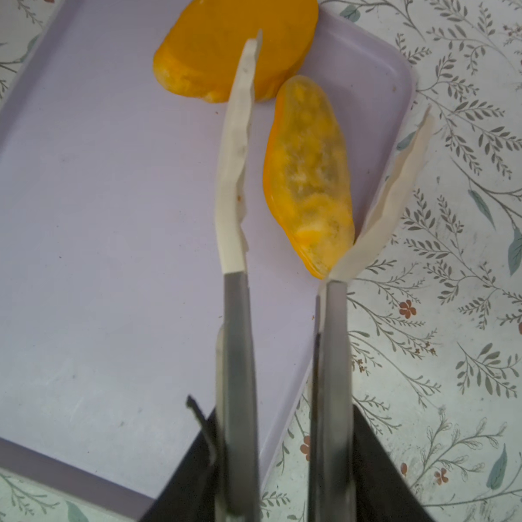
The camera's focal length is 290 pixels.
[request] How far should the fingers shift up or down, in the wrist frame, to be in line with the lilac tray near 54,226? (Unit: centimetres) Round it. Answer in a sentence.
[reply] Offset is 1cm up.
[request] Quick sanity check: is the small oval bread near 307,181 closer than 29cm to the end effector tips?
[reply] Yep
[request] In the image from the wrist camera, what shift lines the gripper up on the large oval bread near 198,55? (Unit: centimetres) Round it. Reply in plain English.
[reply] 5cm left and 11cm up to line up with the large oval bread near 198,55.
[request] Which direction, left or right, aligns the end effector with the lilac tray? Answer in a sentence.
[reply] I'd say left.
